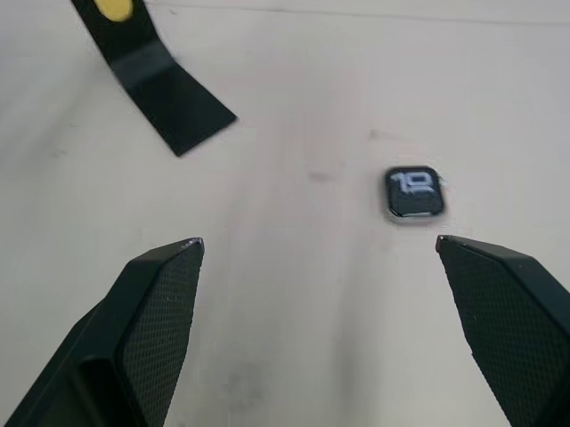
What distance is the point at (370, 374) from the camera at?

17.1 centimeters.

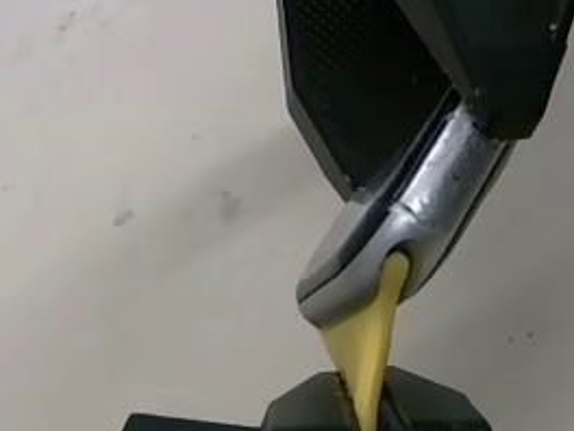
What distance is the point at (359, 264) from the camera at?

9.3 centimeters.

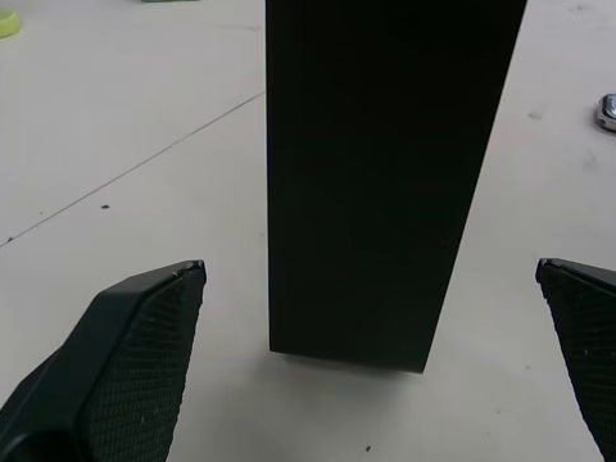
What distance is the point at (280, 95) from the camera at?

11.5 centimeters.

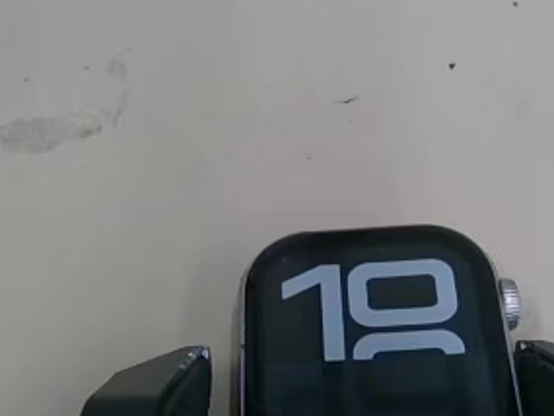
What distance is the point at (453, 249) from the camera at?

10.1 centimeters.

